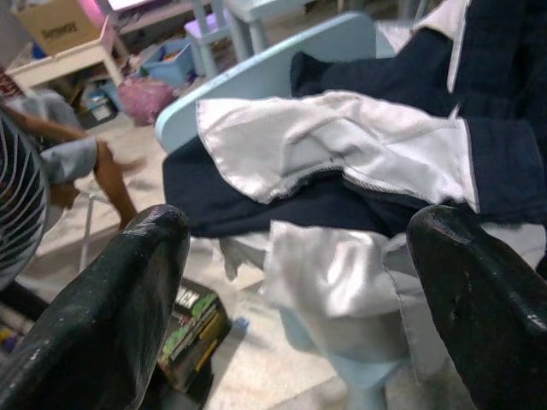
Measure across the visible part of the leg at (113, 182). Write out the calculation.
Actual size ≈ 6.3 cm
Opposite edges: (102, 189), (122, 178)
Size in the image = √((122 − 102)² + (189 − 178)²) = 23 px
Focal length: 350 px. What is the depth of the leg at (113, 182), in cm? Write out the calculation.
Depth = focal length × actual size ÷ size in the image = 350 × 6.3 ÷ 23 = 95.9 cm
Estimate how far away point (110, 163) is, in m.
0.941
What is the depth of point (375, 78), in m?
0.365
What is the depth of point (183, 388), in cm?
79.4
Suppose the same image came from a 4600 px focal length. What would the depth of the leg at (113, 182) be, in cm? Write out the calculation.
Depth = focal length × actual size ÷ size in the image = 4600 × 6.3 ÷ 23 = 1260.0 cm
